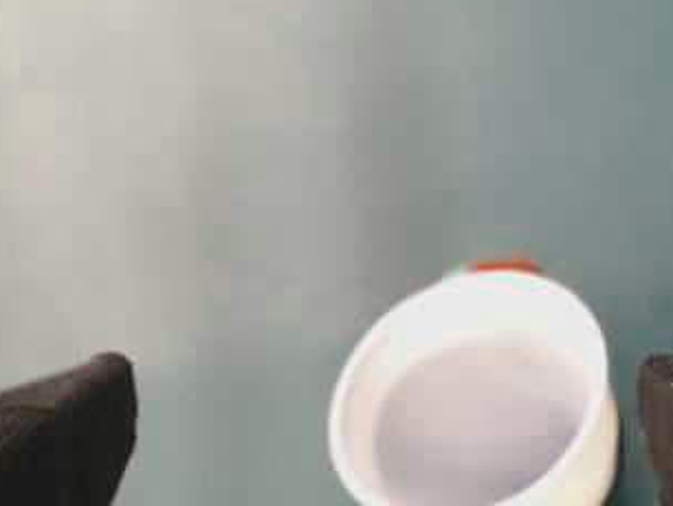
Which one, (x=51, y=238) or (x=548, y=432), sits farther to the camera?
(x=51, y=238)

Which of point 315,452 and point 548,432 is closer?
point 548,432

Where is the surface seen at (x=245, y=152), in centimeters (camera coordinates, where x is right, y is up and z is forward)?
(-3.5, 3.8, 54.2)

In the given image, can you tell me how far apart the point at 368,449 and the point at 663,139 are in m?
0.197

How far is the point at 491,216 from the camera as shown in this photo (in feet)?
1.650

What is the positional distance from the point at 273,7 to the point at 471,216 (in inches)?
5.51

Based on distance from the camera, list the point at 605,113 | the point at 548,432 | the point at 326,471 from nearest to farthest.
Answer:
the point at 548,432
the point at 326,471
the point at 605,113

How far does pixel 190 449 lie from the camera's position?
1.543ft

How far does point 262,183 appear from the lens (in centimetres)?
53.1

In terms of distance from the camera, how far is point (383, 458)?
0.380m

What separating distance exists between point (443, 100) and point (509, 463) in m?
0.182

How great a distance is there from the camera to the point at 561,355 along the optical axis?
37.8 centimetres

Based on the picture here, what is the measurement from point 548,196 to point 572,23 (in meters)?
0.085

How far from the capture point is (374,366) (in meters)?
0.390

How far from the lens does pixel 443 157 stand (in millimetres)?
522

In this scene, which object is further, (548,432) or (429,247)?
(429,247)

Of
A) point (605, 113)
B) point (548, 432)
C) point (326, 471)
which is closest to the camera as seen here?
point (548, 432)

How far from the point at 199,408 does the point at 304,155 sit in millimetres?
113

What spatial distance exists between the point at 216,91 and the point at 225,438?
0.518 feet

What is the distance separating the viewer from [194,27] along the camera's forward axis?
1.921 feet

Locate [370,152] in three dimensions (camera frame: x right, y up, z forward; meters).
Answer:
(0.013, 0.038, 0.530)

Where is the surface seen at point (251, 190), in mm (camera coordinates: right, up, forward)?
(-32, 23, 531)

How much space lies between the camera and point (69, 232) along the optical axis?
535 millimetres
